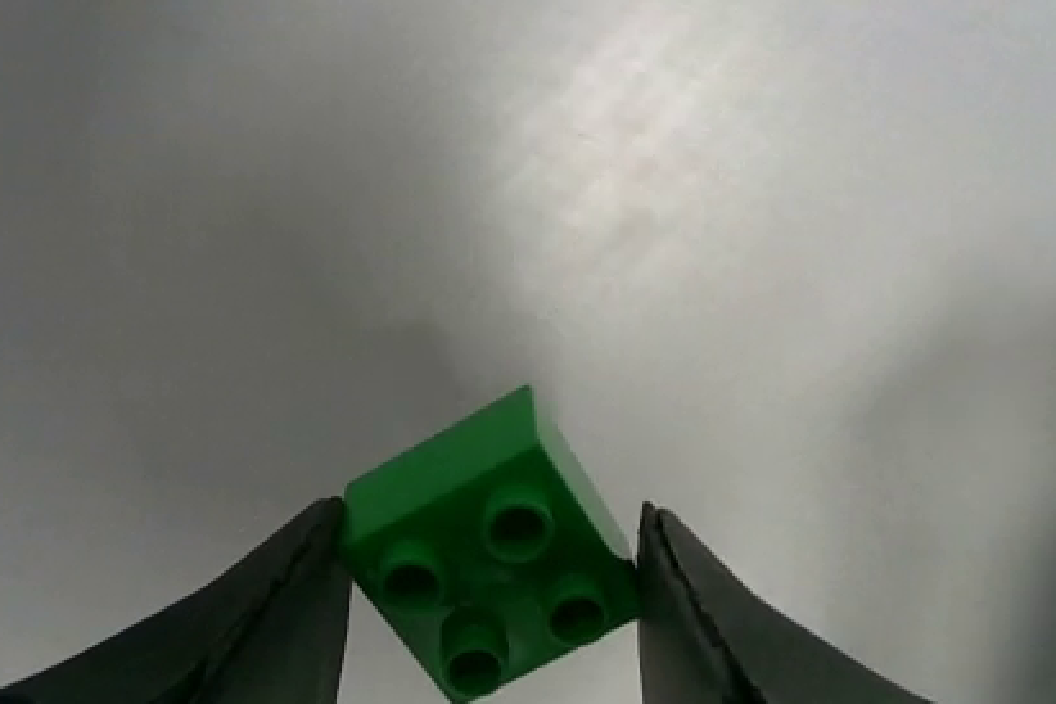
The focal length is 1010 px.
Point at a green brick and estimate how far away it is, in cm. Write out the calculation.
Pixel: (481, 543)
Endpoints: (423, 443), (549, 659)
Size in the image = √((549 − 423)² + (659 − 443)²) = 250 px
Actual size ≈ 3.5 cm
Depth = focal length × actual size ÷ size in the image = 1010 × 3.5 ÷ 250 = 14.1 cm
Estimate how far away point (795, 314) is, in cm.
19.0
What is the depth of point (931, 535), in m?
0.214
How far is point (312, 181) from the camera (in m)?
0.167
